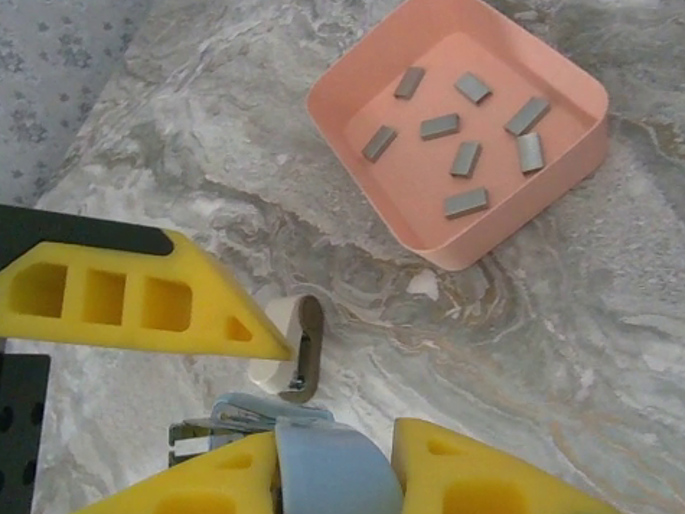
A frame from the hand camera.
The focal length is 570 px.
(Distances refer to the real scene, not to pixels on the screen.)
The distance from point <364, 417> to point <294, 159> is 216 millimeters.
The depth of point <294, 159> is 449 millimeters.
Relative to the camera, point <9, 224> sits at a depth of 110 millimeters.
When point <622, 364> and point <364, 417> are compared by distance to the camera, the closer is point <622, 364>.
